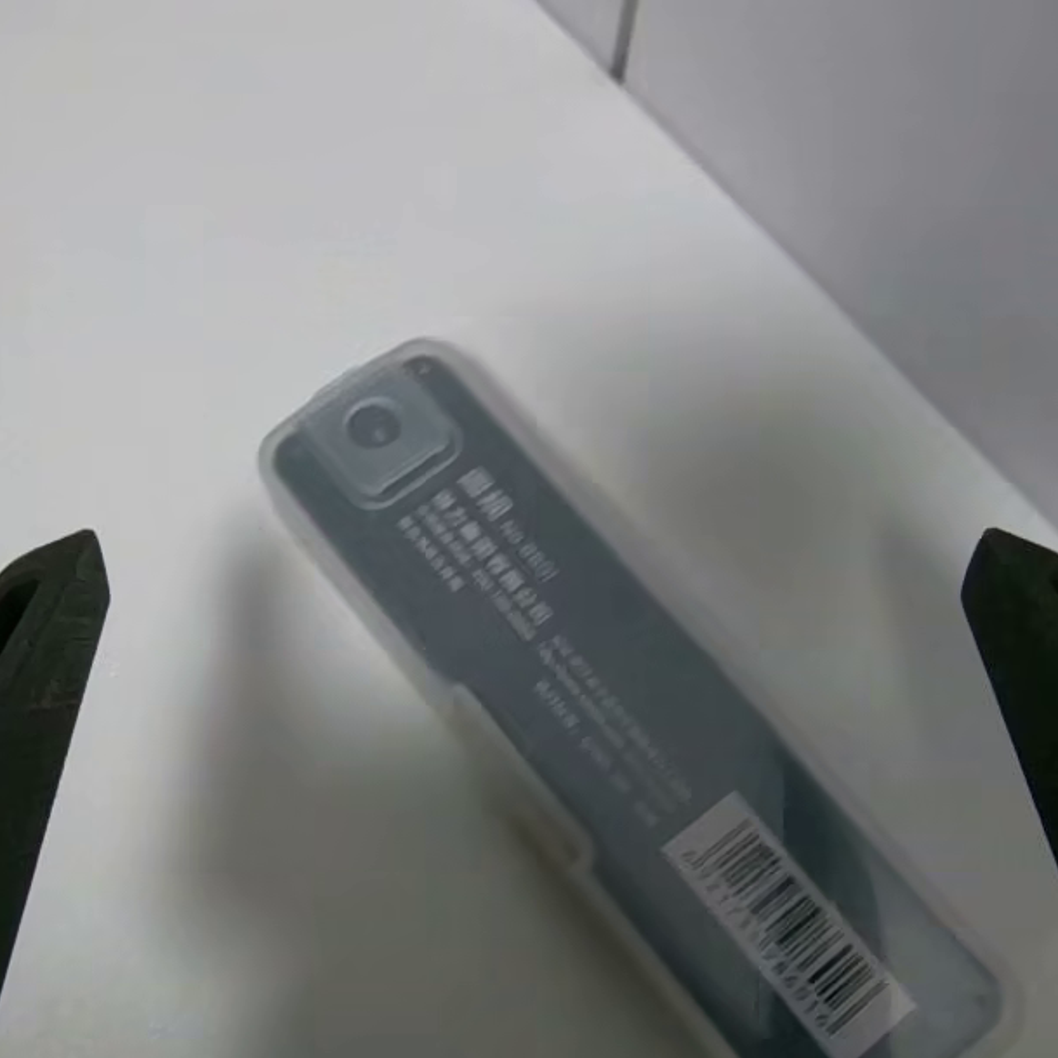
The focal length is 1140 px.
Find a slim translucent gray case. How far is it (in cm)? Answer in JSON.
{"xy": [707, 839], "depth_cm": 14.1}
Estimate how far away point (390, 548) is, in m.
0.158
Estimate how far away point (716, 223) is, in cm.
21.4
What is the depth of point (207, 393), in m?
0.193
